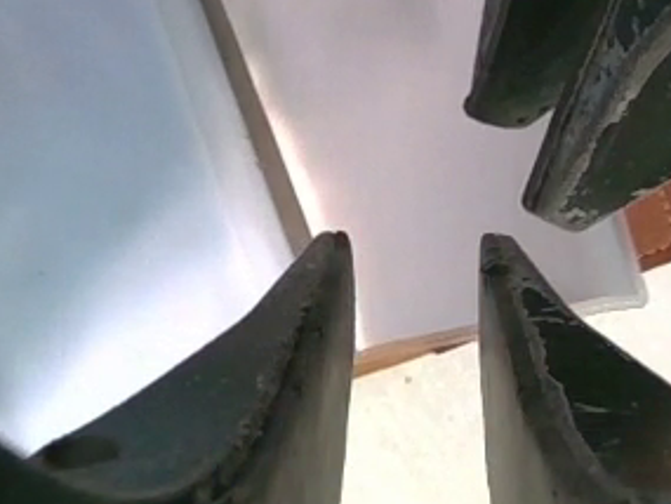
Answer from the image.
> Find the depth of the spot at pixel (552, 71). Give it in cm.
15.2 cm.
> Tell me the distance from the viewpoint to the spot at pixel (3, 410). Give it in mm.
168 mm.
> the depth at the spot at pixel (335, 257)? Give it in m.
0.132 m.
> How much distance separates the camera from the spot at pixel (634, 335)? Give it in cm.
26.5 cm.
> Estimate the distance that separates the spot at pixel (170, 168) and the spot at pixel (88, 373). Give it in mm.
37 mm.
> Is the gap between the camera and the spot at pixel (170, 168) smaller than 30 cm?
Yes.
